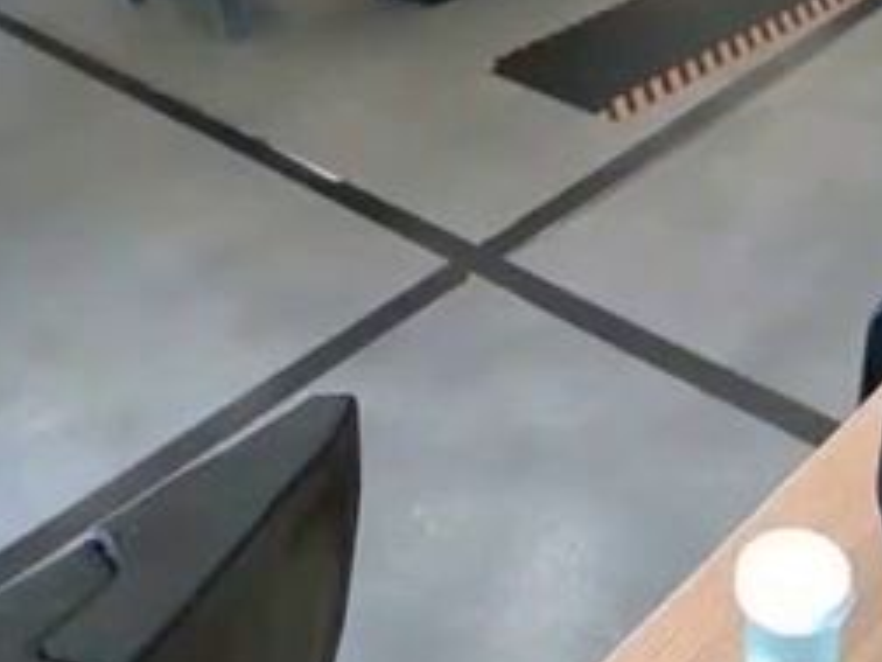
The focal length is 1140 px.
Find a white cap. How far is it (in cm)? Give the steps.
Position in the image: (792, 565)
Endpoints: (736, 583), (848, 583)
Size in pixels = 848 - 736 = 112 px
Physical size ≈ 2.6 cm
Distance from the camera = focal length * physical size / size in pixels = 1140 * 2.6 / 112 = 26.5 cm
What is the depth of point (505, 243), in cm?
227.0
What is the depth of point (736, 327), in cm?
199.4
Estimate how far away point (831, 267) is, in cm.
210.5
